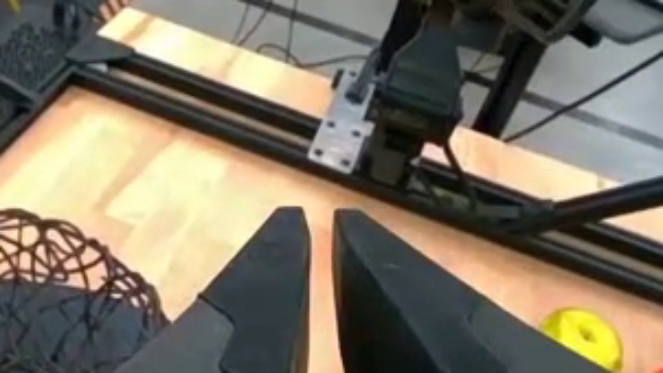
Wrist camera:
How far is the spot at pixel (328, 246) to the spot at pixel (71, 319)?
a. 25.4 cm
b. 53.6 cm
a.
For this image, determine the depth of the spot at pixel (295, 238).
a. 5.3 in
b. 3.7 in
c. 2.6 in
b.
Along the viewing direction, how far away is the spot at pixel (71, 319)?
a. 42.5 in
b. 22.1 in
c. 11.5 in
b.
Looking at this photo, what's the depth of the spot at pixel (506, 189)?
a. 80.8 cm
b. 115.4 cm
a.
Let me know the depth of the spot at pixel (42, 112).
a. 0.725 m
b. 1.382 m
a.
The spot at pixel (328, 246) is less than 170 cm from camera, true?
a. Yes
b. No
a.
